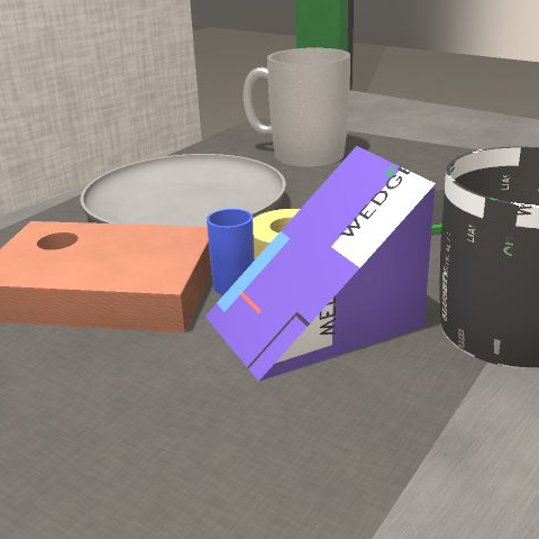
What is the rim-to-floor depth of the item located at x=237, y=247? 2.0 inches
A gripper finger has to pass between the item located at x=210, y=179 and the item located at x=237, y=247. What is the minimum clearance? 1.9 inches
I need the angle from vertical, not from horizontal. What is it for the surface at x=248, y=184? 73 deg
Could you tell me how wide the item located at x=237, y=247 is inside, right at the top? 1.1 inches
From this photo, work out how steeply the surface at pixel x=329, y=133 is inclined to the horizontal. 86 deg
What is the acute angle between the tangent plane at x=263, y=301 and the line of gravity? 50 deg
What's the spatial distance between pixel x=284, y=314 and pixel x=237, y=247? 2.9 inches
